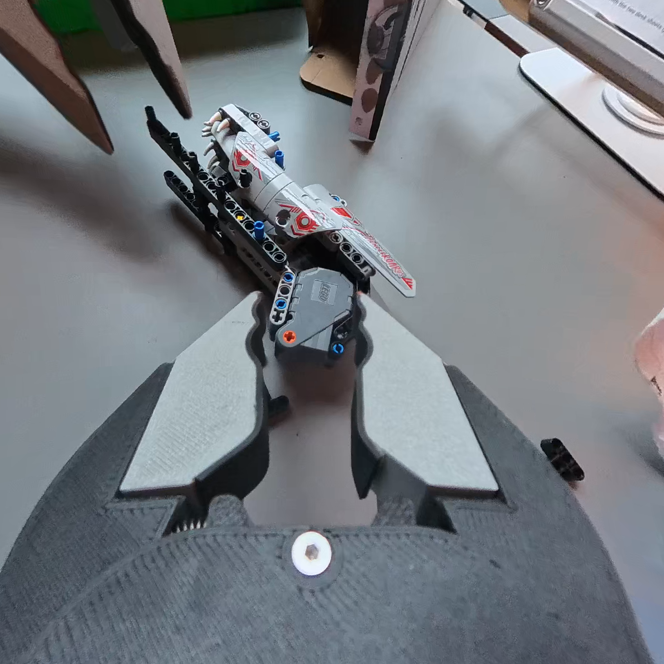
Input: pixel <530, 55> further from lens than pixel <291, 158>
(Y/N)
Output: Y
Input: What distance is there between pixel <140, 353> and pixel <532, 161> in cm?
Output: ~35.0 cm
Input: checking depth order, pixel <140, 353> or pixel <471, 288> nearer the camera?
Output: pixel <140, 353>
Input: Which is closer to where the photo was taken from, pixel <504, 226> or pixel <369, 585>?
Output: pixel <369, 585>
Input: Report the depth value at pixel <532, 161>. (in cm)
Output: ~30.2 cm
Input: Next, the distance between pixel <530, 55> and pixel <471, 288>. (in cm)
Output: ~32.1 cm
